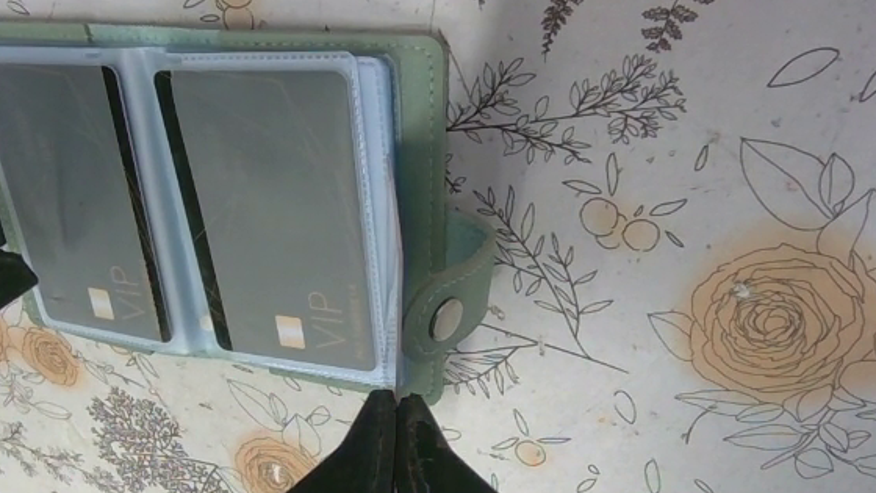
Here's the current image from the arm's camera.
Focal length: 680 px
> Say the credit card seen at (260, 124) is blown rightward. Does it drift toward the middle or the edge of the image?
The middle.
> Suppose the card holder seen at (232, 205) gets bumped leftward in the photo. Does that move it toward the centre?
No.
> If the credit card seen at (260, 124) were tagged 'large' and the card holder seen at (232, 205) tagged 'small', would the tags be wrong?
Yes.
